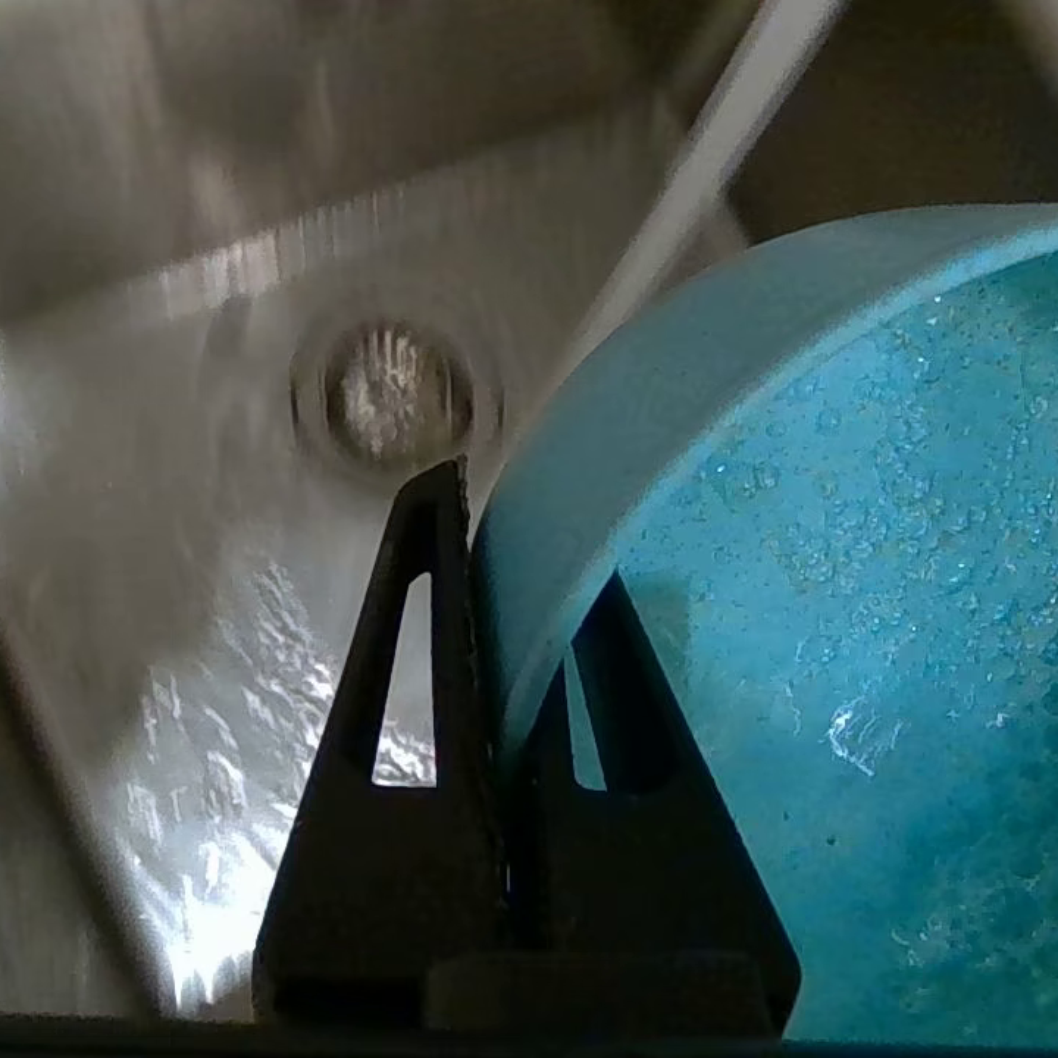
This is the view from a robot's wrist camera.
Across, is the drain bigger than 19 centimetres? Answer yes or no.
no
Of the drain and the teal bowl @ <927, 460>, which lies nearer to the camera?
teal bowl
